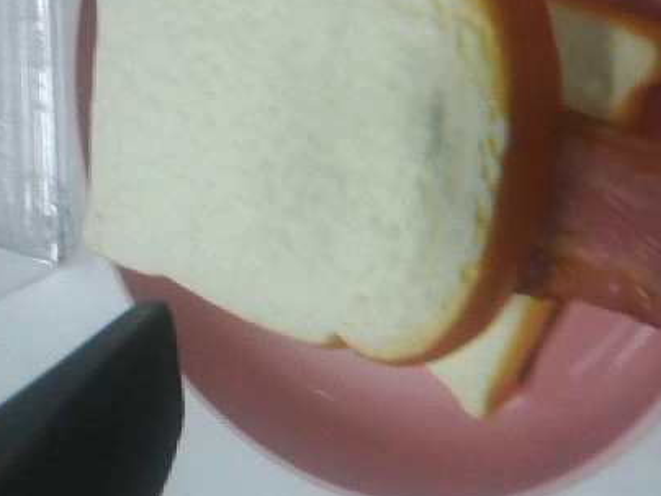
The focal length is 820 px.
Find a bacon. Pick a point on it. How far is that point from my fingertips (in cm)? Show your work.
Where the fingertips would meet: pixel (426, 348), depth ≈ 12.0 cm
Bacon: pixel (638, 231), depth ≈ 17.5 cm
Ahead = object depth − fingertip depth = 17.5 − 12.0 = 5.5 cm
Right of the fingertips ≈ 4.6 cm
Down from the fingertips ≈ -1.1 cm
Straight-line distance = √(ahead² + right² + down²) = √(5.5² + 4.6² + (-1.1)²) = 7.3 cm
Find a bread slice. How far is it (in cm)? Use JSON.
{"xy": [324, 99], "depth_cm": 17.6}
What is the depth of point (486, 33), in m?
0.155
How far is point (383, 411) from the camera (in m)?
0.239
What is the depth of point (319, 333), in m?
0.186
